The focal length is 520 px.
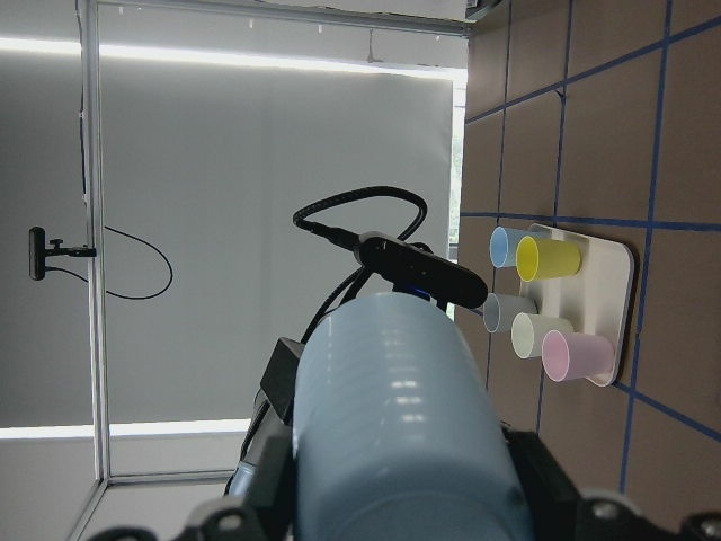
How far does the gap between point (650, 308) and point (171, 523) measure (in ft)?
3.978

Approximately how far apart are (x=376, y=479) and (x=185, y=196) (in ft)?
7.274

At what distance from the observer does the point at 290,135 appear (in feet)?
7.256

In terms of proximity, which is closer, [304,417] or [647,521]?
[647,521]

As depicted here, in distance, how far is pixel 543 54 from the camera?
0.989 meters

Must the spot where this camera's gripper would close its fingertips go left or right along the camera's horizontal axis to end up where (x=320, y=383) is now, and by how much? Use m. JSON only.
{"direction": "left", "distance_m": 0.025}

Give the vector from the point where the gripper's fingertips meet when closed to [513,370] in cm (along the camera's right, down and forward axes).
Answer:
(30.4, 15.2, 94.2)

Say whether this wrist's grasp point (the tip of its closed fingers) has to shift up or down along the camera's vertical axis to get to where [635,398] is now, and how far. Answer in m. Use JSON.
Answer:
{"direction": "down", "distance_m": 0.123}

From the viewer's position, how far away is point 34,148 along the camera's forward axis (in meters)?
2.074

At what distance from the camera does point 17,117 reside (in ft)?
6.710

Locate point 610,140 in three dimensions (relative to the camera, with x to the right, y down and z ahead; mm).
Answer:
(376, -198, 796)

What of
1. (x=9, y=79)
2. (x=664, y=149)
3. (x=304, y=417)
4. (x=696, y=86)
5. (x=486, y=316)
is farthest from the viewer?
(x=9, y=79)

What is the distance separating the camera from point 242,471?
1.439 ft

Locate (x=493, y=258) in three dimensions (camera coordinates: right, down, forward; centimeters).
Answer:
(24.8, -2.3, 99.3)

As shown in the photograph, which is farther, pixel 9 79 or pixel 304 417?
pixel 9 79

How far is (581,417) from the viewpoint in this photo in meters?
0.864

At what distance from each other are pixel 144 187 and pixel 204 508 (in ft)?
7.352

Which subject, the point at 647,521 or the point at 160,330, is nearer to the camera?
the point at 647,521

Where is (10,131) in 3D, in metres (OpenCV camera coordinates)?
(-1.387, -0.548, 2.051)

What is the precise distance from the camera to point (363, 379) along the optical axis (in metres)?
0.149

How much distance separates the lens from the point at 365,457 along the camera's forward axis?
0.121 meters

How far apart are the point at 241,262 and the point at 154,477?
3.348 ft

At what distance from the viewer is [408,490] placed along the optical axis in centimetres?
11.9

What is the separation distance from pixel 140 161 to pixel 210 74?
45.1cm

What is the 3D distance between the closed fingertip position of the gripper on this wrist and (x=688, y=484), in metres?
0.654

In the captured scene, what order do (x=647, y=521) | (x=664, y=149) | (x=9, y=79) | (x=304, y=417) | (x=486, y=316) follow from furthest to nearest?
1. (x=9, y=79)
2. (x=486, y=316)
3. (x=664, y=149)
4. (x=304, y=417)
5. (x=647, y=521)

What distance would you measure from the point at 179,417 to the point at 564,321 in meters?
1.932
